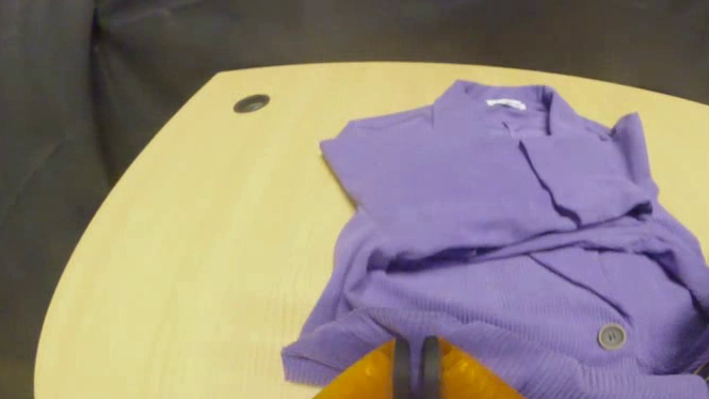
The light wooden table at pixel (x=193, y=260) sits 0.310 m from the camera.
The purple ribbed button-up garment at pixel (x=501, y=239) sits 0.256 m from the camera.
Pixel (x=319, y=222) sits 0.328 m from the camera.
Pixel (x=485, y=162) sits 0.330 m from the camera.
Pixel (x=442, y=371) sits 0.108 m from the camera.
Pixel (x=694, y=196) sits 0.281 m from the camera.
